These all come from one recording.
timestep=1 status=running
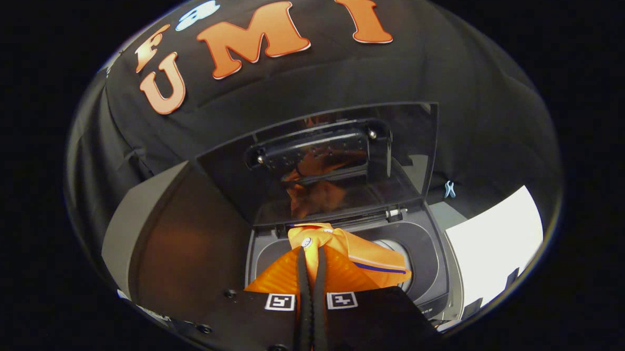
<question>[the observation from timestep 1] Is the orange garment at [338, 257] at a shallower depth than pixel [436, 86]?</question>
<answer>yes</answer>
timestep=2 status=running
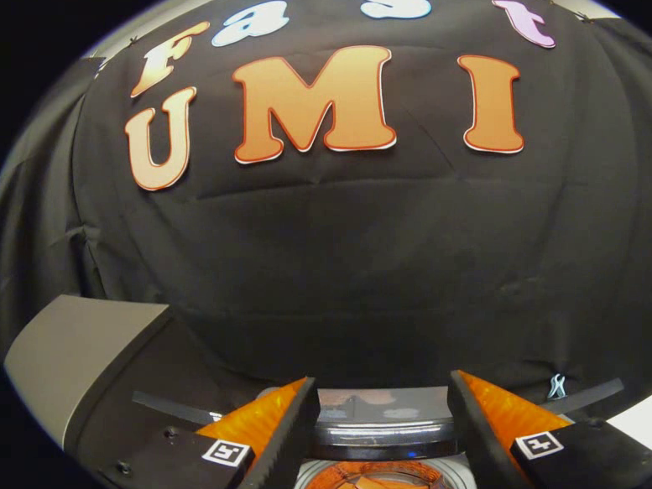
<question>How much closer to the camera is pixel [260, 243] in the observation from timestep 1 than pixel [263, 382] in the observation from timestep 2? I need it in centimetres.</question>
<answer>62.1 cm</answer>
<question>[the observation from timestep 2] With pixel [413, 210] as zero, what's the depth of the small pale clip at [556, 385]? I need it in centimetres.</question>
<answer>11.9 cm</answer>
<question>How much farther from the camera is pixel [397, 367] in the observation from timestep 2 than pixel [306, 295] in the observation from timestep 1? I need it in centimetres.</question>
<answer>76.5 cm</answer>
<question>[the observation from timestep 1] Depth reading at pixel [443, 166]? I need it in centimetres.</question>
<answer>88.5 cm</answer>
